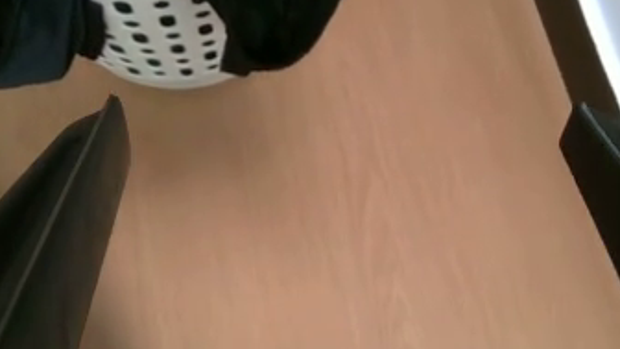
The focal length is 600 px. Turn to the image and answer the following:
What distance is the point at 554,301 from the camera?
2.384 feet

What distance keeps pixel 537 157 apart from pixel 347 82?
262 millimetres

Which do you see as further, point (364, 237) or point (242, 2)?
point (364, 237)

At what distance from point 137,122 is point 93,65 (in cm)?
10.1

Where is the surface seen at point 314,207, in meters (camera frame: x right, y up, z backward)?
(0.006, -0.040, -0.739)

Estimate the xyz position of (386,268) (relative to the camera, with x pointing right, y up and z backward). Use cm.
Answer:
(9.2, -11.2, -72.5)

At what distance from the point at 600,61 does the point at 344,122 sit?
317mm

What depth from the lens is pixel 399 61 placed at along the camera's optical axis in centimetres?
79.4

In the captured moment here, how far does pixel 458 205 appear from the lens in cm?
74.9

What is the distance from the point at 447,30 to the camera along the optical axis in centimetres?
81.0

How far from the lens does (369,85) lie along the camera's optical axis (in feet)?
2.57

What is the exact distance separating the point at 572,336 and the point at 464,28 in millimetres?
415

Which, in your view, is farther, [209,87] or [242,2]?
[209,87]

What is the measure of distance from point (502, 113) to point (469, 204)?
5.20 inches

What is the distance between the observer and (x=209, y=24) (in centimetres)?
58.4

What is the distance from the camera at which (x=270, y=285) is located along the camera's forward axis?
713 mm

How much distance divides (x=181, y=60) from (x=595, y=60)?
1.626ft

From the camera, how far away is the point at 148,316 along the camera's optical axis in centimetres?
69.7

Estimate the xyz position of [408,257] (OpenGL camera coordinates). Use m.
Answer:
(0.120, -0.099, -0.730)

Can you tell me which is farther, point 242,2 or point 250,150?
point 250,150

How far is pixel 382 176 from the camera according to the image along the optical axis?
29.64 inches
